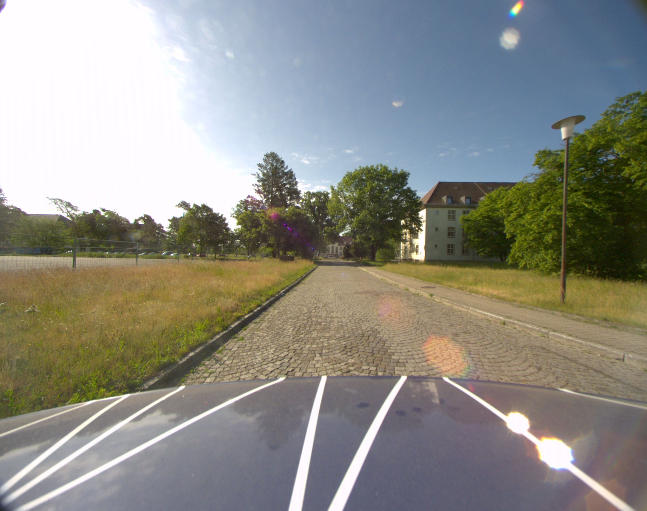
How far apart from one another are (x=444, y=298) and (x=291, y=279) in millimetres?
8417

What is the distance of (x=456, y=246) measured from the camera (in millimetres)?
47732

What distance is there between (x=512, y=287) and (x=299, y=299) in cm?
884

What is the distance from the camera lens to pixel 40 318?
455 cm

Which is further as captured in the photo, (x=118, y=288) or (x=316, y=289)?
(x=316, y=289)

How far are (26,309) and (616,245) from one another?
2821cm

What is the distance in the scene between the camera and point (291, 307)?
7.78 m

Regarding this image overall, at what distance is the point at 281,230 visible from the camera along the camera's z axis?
145ft

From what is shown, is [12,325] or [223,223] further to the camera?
[223,223]

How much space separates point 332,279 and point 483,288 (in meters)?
9.30

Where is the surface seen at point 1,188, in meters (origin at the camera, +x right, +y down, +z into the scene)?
(-95.14, -19.89, 70.72)

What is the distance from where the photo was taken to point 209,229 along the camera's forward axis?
4745cm

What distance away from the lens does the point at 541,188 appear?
54.8 feet

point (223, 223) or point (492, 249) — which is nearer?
point (492, 249)

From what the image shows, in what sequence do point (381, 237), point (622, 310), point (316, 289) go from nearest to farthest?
point (622, 310) < point (316, 289) < point (381, 237)

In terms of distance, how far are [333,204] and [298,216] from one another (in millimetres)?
8167

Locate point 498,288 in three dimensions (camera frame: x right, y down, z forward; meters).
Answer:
(7.37, 1.40, 9.87)

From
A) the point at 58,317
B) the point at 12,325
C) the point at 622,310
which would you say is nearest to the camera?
the point at 12,325

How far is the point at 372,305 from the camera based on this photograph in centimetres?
803

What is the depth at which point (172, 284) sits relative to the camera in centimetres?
802

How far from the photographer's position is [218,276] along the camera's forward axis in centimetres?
1087

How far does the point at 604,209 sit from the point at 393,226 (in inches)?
1125

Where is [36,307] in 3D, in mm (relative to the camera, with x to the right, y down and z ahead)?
(-6087, 1094, 5032)
